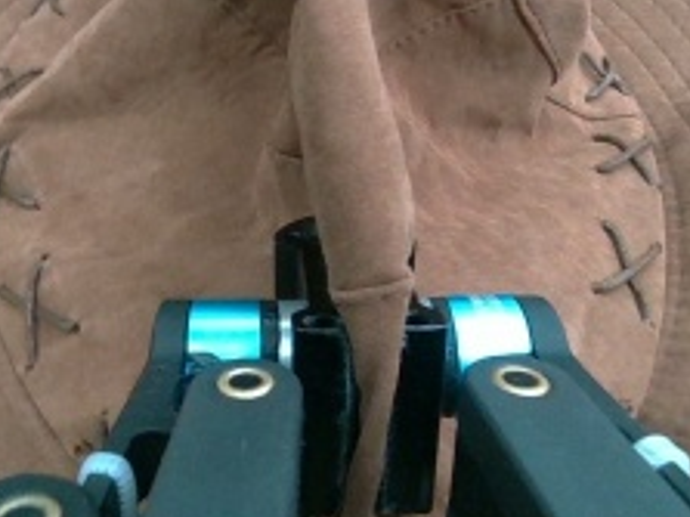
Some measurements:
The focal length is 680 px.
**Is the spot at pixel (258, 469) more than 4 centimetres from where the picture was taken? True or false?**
True.

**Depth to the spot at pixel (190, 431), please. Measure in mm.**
About 65 millimetres.

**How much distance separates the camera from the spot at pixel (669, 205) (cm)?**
Roughly 19.6 centimetres from the viewpoint.

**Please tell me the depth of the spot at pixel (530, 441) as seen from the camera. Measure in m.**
Depth: 0.067 metres.

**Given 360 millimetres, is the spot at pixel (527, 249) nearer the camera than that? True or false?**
True.

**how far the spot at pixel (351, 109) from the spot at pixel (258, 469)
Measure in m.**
0.047 metres

